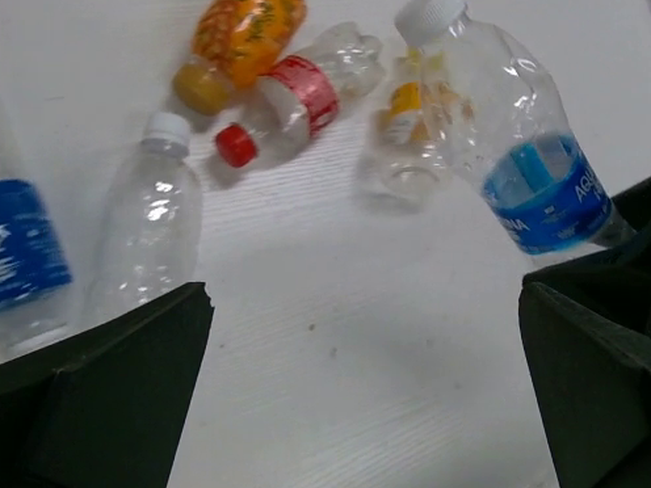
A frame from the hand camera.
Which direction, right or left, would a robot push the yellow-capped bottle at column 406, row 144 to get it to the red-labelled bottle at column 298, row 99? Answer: left
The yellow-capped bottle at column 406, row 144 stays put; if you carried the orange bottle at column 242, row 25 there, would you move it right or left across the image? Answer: right
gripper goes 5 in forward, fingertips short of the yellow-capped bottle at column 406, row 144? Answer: yep
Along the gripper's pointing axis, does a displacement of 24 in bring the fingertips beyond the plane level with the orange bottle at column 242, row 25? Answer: yep
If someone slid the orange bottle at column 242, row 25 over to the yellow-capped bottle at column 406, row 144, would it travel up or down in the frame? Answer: down
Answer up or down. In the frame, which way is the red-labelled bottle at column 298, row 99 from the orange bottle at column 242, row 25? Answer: down
